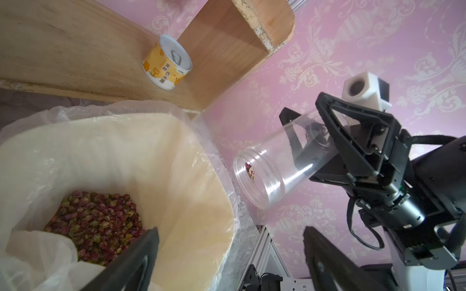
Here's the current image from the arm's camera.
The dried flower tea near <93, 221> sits thirty-three centimetres from the gripper's fingertips.
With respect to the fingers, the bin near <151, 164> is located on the left.
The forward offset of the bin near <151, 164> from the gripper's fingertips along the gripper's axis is nineteen centimetres.
